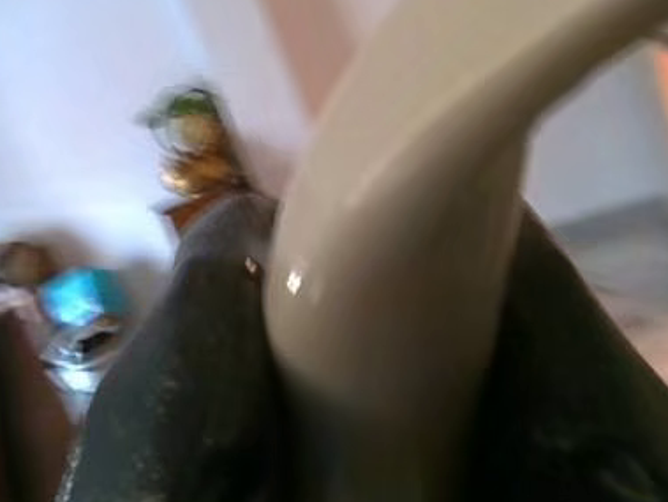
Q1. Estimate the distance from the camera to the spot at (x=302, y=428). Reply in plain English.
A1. Somewhere near 6.7 cm.

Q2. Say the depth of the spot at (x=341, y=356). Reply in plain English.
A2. 6.2 cm, roughly.

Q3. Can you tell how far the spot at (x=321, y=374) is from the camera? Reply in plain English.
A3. 6.3 cm or so.

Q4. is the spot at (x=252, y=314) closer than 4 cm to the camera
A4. No

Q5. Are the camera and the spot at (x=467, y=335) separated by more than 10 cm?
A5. No

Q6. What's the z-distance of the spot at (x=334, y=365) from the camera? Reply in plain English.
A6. Around 6.2 cm.

